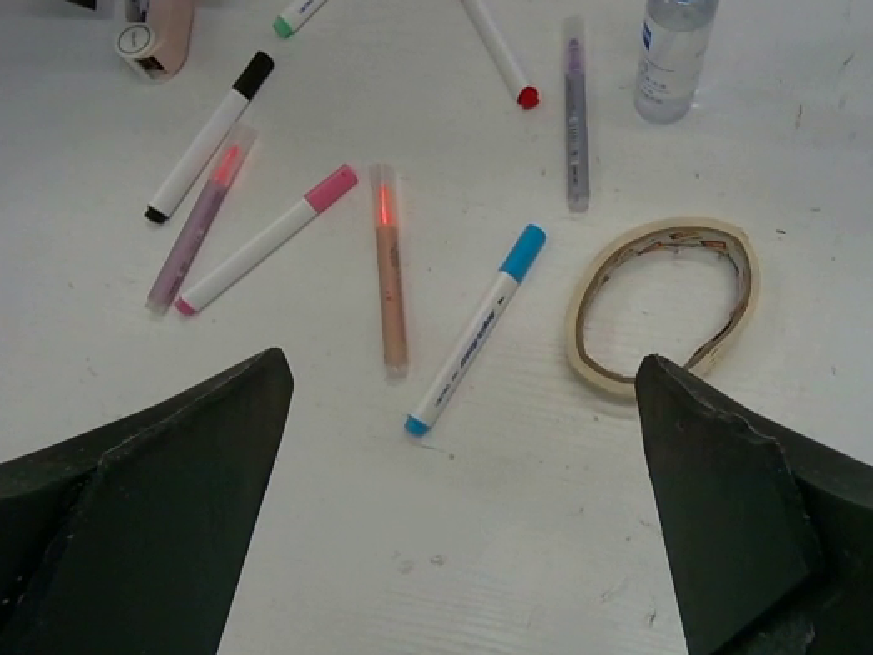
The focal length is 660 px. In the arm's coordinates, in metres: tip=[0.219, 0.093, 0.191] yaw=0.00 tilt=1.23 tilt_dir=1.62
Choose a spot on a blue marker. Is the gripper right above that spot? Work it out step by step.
Blue marker: at (528, 246)
Spot straight below the gripper: (530, 453)
Offset right in the picture ≈ 0.001 m
Offset up in the picture ≈ 0.103 m
Picture right, in the arm's axes = (cos(yaw), sin(yaw)) = (cos(0.00), sin(0.00)) = (1.000, 0.000)
Picture up, in the arm's axes = (-sin(yaw), cos(yaw)) = (0.000, 1.000)
Move = offset right × picture right + offset up × picture up = 0.001 × (1.000, 0.000) + 0.103 × (0.000, 1.000) = (0.001, 0.103) m
New position = tip + move = (0.219, 0.093) + (0.001, 0.103) = (0.220, 0.196) m
Length of the move = √(0.001² + 0.103²) = 0.103 m
Lined up (within 0.02 m)? 0.103 ≥ 0.02, so no
